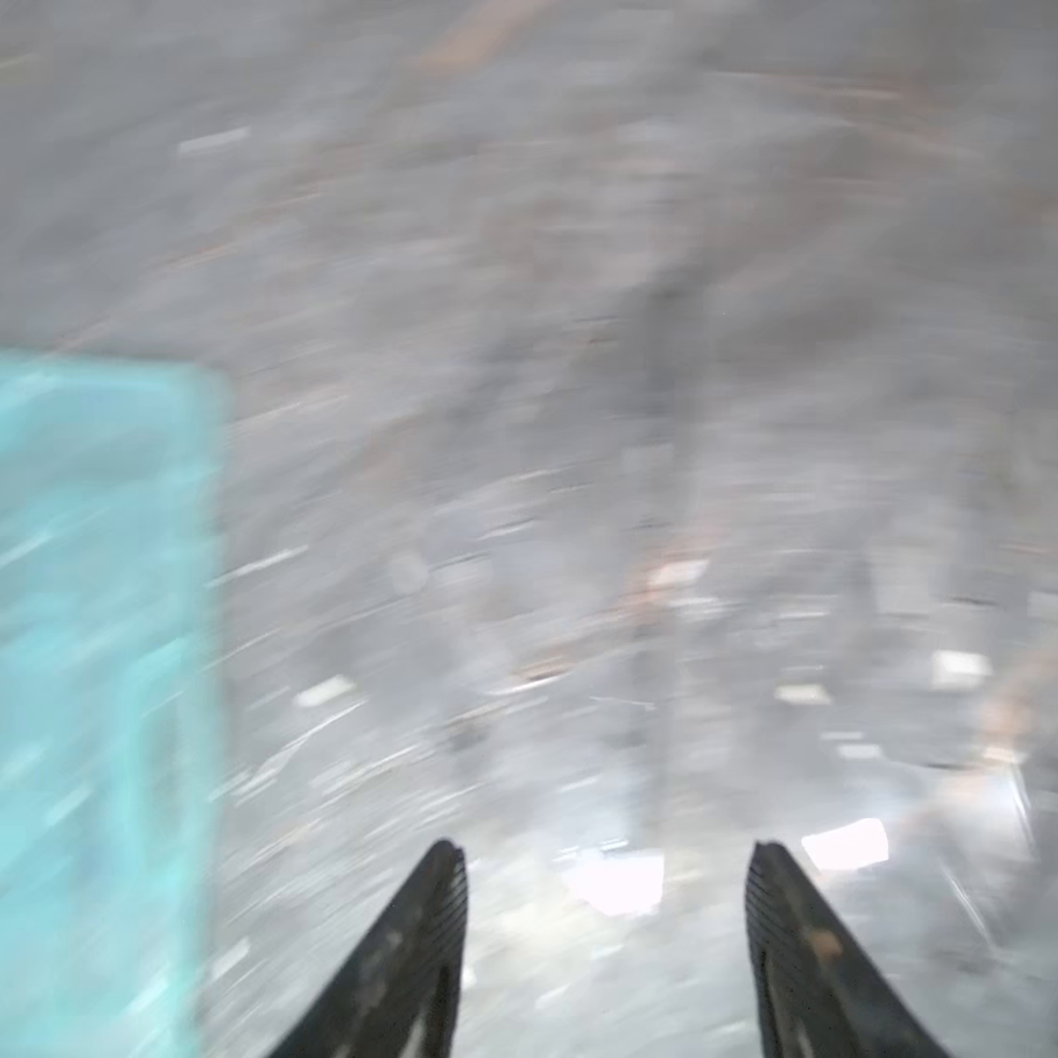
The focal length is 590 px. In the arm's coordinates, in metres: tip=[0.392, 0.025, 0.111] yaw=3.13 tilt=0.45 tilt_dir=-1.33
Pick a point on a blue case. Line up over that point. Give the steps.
Blue case: pixel (14, 747)
Where the gripper would land: (655, 684)
Gap right in the image ≈ -0.243 m
Gap up in the image ≈ -0.031 m
Image right, in the arm's axes = (cos(yaw), sin(yaw)) = (cos(3.13), sin(3.13)) = (-1.000, 0.012)
Image up, in the arm's axes = (-sin(yaw), cos(yaw)) = (-0.012, -1.000)
Move = gap right · image right + gap up · image up = -0.243 · (-1.000, 0.012) + (-0.031) · (-0.012, -1.000) = (0.243, 0.028) m
Goal = tip + move = (0.392, 0.025) + (0.243, 0.028) = (0.635, 0.053) m
Distance to move = √(0.243² + 0.028²) = 0.245 m
Already lined up (within 0.02 m)? 0.245 ≥ 0.02, so no
